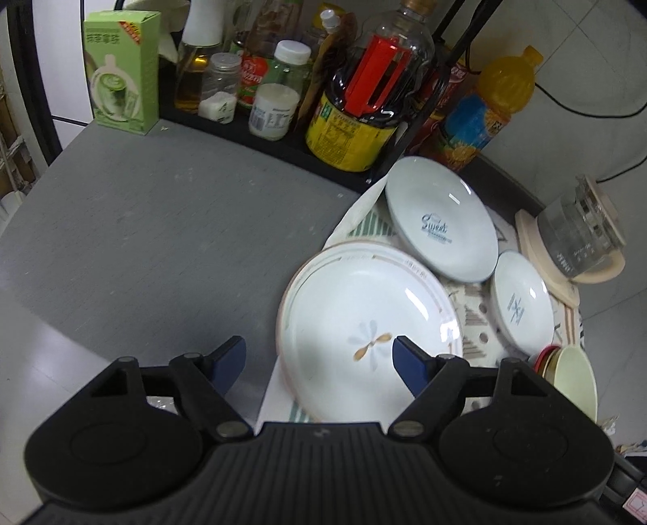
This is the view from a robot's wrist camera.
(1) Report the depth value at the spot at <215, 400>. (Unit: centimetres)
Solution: 7.1 cm or so.
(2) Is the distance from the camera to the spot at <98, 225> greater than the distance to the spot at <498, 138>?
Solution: Nope
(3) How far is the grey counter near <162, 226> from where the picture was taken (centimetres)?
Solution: It's 27.6 cm away.
